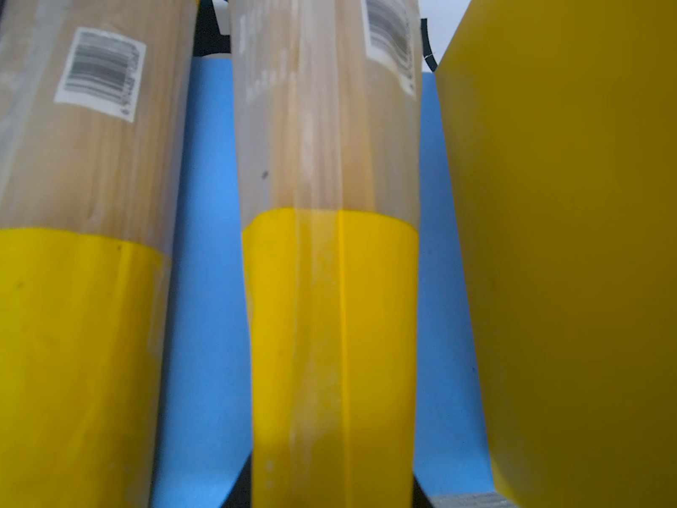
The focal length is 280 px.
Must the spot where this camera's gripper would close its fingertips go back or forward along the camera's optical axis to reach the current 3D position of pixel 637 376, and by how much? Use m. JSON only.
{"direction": "back", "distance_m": 0.023}

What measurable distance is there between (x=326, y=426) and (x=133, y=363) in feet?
0.252

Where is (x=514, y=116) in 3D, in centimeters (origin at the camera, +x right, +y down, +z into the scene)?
(6.6, -4.8, 11.0)

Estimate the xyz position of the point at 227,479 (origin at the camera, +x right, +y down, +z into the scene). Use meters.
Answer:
(-0.042, 0.080, 0.105)

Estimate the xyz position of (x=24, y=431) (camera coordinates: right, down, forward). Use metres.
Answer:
(-0.082, 0.043, 0.070)

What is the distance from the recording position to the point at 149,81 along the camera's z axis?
4.57 inches

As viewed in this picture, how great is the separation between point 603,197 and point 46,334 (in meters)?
0.158

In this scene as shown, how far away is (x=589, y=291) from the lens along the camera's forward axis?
0.268 feet

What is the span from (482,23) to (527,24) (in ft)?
0.100

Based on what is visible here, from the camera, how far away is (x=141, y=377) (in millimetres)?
93

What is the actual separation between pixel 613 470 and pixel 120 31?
21.7 cm

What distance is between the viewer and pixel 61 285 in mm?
82

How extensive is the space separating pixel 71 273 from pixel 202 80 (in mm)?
110

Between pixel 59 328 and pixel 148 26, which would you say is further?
pixel 148 26

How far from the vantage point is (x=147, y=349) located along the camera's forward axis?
3.80 inches

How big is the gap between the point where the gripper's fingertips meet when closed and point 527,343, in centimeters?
7.5

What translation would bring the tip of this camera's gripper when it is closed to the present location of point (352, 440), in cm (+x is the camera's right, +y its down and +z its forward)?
(0.8, -1.9, -4.1)

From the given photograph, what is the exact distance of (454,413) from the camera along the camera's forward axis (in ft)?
0.403

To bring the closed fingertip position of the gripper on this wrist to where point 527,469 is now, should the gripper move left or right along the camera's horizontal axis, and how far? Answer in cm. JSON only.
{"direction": "right", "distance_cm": 7.1}

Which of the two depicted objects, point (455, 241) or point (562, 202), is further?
point (455, 241)

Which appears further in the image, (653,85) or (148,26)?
(148,26)

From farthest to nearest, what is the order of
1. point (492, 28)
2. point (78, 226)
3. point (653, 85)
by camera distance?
point (492, 28), point (78, 226), point (653, 85)

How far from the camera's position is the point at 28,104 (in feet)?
0.321

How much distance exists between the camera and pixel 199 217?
12.7 cm

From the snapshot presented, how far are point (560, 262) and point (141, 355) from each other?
13.9 centimetres

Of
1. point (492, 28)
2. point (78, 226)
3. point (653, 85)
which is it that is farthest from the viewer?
point (492, 28)

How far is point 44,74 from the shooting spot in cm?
10.2
